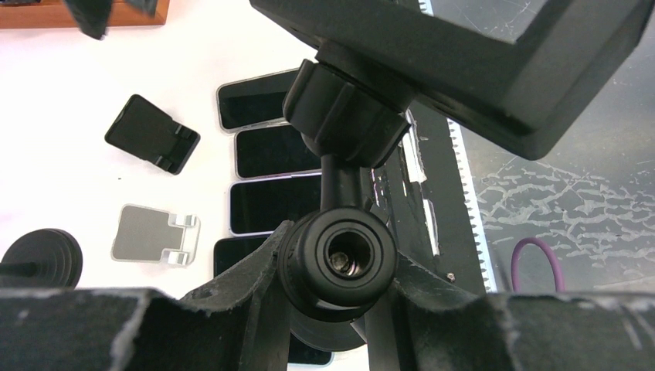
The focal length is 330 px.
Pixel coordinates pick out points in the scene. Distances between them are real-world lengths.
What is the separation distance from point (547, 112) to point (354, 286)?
0.188 feet

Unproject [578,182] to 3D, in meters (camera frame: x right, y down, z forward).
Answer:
(0.311, -0.006, 0.419)

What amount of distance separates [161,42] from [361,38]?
55.8 centimetres

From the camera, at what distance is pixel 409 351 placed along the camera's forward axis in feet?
0.214

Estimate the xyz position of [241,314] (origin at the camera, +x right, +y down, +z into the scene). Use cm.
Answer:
(-1.7, 2.4, 6.3)

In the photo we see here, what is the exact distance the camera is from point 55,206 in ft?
1.598

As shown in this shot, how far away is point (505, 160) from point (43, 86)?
715 millimetres

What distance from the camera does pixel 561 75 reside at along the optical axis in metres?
0.069

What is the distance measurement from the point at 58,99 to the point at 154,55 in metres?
0.171

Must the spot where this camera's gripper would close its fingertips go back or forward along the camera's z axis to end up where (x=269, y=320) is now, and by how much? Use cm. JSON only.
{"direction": "back", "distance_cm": 6.0}

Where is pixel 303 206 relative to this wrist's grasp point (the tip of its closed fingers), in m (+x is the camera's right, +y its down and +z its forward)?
(-0.037, 0.008, 0.291)

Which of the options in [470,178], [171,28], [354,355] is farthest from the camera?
[171,28]

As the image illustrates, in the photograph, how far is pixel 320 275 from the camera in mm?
80

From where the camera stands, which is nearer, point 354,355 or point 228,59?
point 354,355

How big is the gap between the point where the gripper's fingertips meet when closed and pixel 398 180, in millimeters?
309

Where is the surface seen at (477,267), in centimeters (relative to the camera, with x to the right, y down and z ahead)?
(17.8, 9.9, 40.7)

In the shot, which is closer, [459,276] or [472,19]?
[459,276]

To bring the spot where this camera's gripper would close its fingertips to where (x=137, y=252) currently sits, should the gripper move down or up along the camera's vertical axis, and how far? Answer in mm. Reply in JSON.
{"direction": "down", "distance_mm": 58}

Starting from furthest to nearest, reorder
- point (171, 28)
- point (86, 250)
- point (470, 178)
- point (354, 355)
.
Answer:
point (171, 28)
point (86, 250)
point (470, 178)
point (354, 355)

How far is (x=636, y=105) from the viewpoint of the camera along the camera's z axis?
434mm

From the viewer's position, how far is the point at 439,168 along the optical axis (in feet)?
1.442

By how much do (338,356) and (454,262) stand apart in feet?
0.596

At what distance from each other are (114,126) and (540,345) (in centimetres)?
46.3

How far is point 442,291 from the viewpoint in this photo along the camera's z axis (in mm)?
74

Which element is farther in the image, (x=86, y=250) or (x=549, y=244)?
(x=86, y=250)

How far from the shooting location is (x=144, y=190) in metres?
0.478

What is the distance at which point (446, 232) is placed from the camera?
421mm
